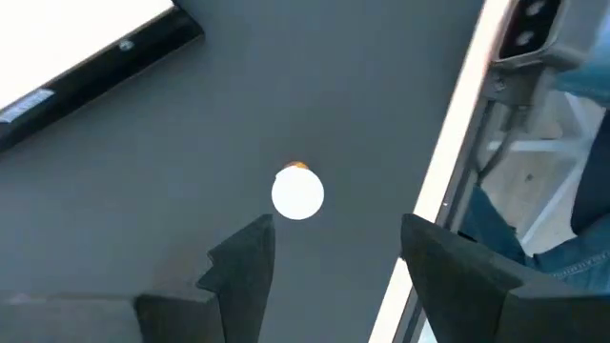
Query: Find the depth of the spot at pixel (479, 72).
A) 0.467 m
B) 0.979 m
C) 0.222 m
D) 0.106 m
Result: C
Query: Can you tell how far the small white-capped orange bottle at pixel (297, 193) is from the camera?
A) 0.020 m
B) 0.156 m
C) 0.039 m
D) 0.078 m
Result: B
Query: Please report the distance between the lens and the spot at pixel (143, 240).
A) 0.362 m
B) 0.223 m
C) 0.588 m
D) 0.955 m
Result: B
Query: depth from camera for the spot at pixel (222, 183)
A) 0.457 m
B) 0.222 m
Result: B
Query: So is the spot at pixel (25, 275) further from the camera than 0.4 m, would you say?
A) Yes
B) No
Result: B
